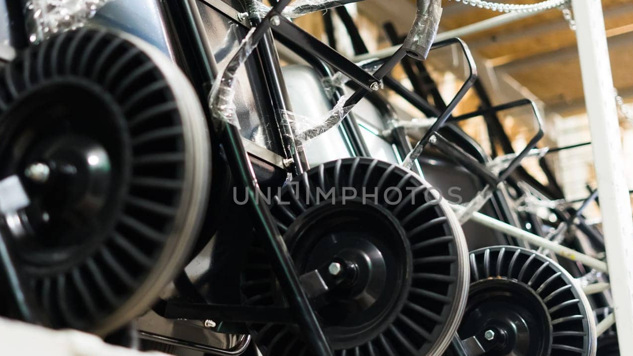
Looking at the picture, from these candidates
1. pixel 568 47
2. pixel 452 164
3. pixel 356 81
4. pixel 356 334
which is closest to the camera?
pixel 356 334

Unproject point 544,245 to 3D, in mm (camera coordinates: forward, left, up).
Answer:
(1574, -488, -143)

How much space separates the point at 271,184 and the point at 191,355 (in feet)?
1.04

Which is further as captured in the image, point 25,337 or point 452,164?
point 452,164

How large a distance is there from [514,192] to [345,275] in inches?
68.4

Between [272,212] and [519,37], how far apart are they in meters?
2.13

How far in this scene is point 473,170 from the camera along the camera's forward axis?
1.50 metres

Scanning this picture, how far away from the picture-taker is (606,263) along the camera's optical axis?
1.33 meters

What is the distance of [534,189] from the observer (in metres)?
2.45

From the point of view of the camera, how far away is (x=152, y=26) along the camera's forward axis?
90 centimetres

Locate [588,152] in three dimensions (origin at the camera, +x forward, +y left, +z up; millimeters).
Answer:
(3795, -1402, 131)

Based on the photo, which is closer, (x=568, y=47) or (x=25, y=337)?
(x=25, y=337)

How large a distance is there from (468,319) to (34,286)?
34.9 inches

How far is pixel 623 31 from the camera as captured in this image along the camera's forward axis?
113 inches

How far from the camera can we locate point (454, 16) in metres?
2.73

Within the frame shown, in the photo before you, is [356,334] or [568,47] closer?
[356,334]

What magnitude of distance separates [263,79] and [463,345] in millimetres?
528

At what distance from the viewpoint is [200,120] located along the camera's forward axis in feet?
1.99

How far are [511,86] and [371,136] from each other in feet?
5.66

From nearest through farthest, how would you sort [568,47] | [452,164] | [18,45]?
[18,45], [452,164], [568,47]

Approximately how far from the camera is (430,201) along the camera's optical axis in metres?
0.91

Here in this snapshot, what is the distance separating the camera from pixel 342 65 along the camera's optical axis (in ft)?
3.36

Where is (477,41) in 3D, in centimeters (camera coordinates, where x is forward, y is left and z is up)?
(296, -64, 55)
